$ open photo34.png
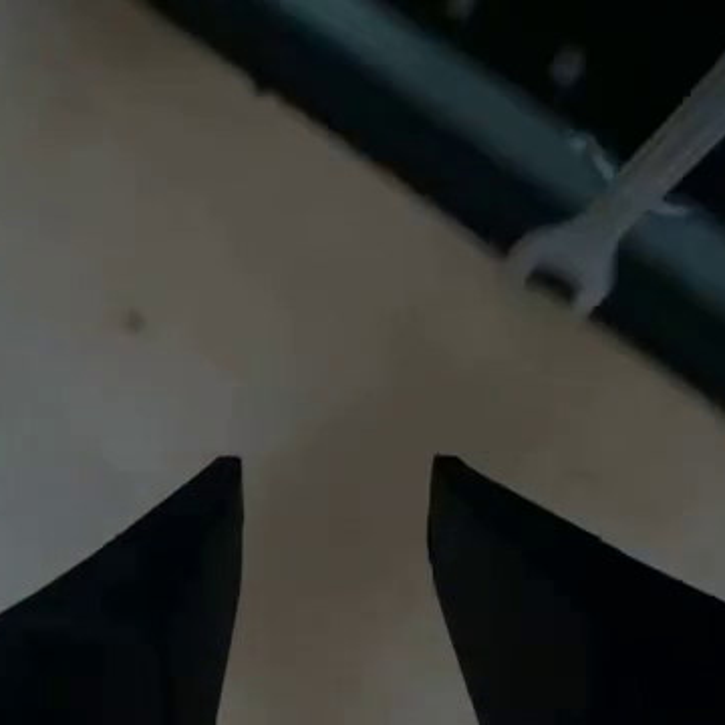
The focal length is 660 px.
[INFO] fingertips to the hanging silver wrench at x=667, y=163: 0.106 m
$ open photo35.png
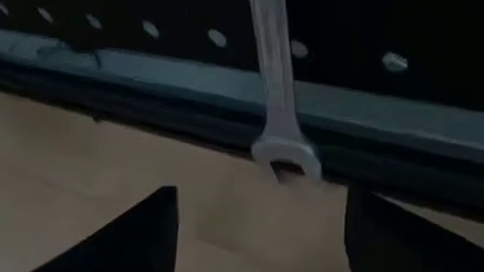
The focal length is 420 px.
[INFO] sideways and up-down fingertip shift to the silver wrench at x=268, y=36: right by 0.004 m, then up by 0.037 m
